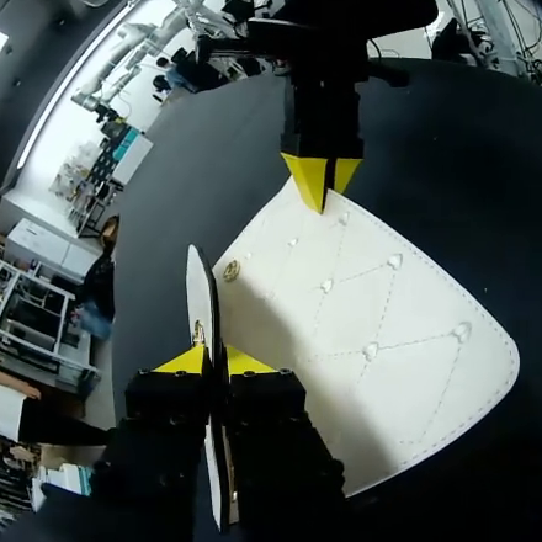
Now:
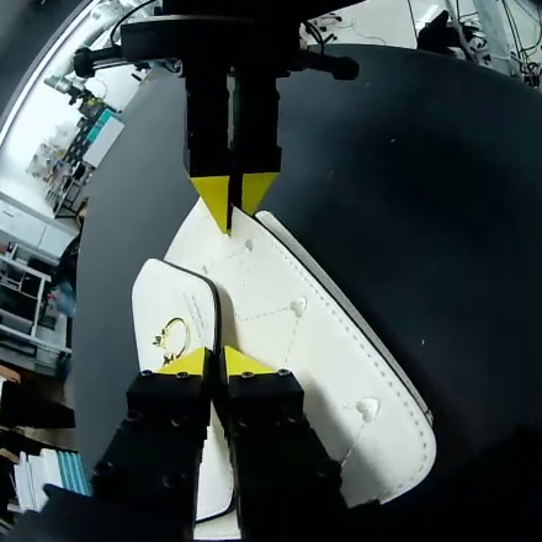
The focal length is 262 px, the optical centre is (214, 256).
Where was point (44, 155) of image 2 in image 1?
[68, 175]
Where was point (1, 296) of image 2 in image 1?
[24, 312]
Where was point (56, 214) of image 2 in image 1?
[79, 234]
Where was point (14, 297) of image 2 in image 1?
[36, 314]
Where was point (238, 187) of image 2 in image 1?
[332, 170]
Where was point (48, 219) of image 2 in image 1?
[71, 239]
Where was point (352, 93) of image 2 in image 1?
[397, 100]
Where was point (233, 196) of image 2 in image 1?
[328, 177]
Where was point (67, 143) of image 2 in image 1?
[90, 163]
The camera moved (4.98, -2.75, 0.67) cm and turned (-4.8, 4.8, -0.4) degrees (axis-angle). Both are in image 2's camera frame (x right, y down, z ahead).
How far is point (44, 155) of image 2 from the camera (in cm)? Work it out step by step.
Match in image 1: (68, 175)
Lens distortion: too large to triangulate
Estimated depth ≈ 437.1 cm
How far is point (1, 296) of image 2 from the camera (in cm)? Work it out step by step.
Match in image 1: (24, 312)
Lens distortion: too large to triangulate
Estimated depth ≈ 278.3 cm
